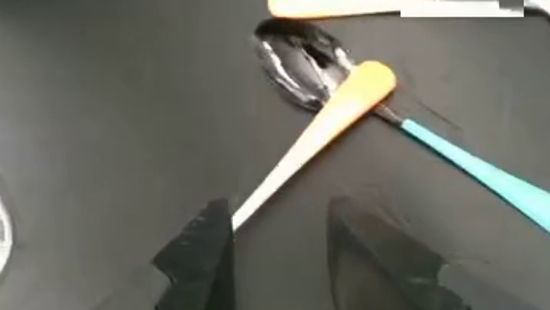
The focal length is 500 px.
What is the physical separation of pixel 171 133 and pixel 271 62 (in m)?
0.062

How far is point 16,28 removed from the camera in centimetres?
28.5

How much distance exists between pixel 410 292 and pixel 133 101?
0.216 metres

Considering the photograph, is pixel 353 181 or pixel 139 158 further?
pixel 139 158

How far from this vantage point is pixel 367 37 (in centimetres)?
23.4

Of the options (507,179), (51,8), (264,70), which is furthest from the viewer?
(51,8)

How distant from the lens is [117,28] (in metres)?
0.267

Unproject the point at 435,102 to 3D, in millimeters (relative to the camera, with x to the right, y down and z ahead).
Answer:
(69, -23, 223)

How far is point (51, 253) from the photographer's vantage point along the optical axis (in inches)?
10.11

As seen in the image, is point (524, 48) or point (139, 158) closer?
point (524, 48)

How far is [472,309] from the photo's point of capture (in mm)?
65

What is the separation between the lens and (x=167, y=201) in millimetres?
245

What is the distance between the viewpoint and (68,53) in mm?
273

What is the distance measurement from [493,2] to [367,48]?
0.056 m

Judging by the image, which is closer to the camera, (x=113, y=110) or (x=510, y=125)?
(x=510, y=125)

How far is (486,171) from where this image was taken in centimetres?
21.3

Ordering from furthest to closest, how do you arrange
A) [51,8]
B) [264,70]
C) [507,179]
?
[51,8] > [264,70] > [507,179]

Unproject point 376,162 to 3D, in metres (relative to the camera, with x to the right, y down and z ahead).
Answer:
(0.044, 0.003, 0.225)

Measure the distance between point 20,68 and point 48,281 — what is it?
0.124m

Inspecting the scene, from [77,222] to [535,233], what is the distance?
21.2 centimetres

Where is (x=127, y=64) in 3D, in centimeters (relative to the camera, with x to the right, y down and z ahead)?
(-8.0, -4.9, 26.2)

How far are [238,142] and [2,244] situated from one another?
0.481 feet

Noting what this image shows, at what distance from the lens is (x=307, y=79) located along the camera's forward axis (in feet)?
0.754
